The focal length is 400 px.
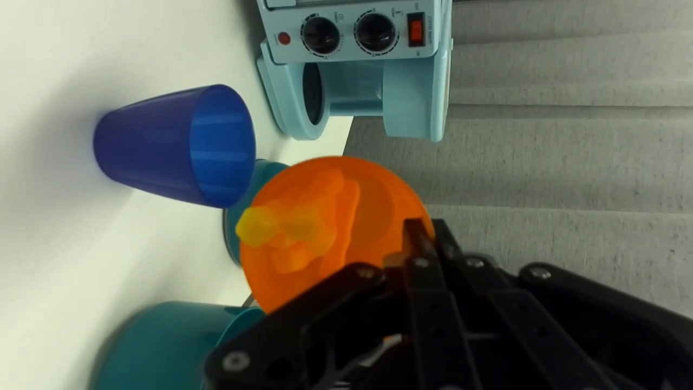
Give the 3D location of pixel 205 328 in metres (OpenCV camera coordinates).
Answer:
(-0.095, 0.089, 0.265)

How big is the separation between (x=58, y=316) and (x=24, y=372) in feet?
0.10

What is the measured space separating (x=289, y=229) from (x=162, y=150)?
107mm

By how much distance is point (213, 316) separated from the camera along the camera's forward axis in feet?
0.90

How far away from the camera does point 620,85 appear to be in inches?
48.48

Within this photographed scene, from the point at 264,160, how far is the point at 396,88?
0.552ft

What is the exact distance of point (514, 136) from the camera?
1118mm

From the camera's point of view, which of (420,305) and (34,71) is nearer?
(420,305)

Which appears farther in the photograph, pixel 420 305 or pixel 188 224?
pixel 188 224

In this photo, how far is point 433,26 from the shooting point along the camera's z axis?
373mm

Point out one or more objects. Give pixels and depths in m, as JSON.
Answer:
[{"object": "orange cup", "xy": [374, 208], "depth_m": 0.179}]

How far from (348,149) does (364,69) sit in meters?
0.65

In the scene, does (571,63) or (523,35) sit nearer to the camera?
(571,63)

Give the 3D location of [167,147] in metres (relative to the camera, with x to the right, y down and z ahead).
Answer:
(-0.104, -0.028, 0.227)

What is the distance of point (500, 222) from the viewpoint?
37.47 inches

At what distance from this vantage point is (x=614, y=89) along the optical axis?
122.0 centimetres

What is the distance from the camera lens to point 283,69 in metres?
0.44

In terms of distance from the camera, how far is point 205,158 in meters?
0.29
